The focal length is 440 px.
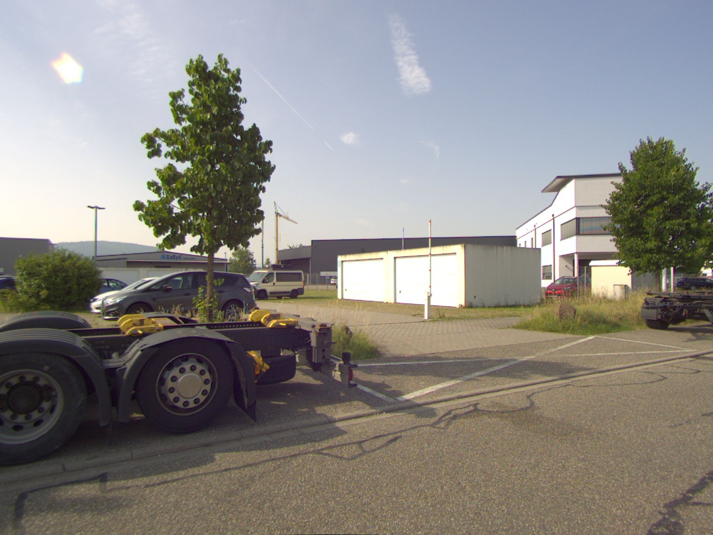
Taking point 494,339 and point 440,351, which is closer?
point 440,351

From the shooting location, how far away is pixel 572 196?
41099mm

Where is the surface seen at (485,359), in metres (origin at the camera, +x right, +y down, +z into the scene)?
(2.37, 1.62, 8.19)

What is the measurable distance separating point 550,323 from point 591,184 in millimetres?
33323

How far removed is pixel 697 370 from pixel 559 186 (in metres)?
41.0

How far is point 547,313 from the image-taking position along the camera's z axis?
505 inches

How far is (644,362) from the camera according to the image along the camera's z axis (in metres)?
8.58

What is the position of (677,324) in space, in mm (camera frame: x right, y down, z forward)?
(9975, 1710, 14168)

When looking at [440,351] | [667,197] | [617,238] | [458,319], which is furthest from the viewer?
[617,238]

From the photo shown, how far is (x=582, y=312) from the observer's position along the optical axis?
1327 centimetres

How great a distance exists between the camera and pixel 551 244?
48713mm

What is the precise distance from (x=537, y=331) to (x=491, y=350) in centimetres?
358

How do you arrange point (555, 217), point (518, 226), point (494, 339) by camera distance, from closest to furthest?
point (494, 339), point (555, 217), point (518, 226)

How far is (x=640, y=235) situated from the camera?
1641 cm

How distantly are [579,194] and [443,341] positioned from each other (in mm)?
36773

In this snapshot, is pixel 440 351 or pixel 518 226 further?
pixel 518 226

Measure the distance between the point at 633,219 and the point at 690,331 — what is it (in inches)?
204

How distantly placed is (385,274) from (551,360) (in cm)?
1853

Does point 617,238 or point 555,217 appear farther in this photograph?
point 555,217

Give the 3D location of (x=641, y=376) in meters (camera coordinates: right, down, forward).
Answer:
(4.55, 1.68, 7.23)

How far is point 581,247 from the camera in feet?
134

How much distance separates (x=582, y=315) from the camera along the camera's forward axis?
43.3 feet

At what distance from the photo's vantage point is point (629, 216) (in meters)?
16.3
